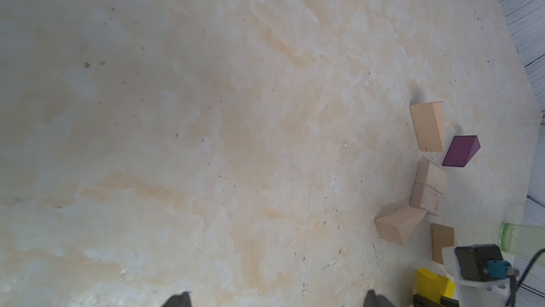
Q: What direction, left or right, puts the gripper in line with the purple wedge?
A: right
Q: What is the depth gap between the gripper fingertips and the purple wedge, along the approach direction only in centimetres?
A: 27.3
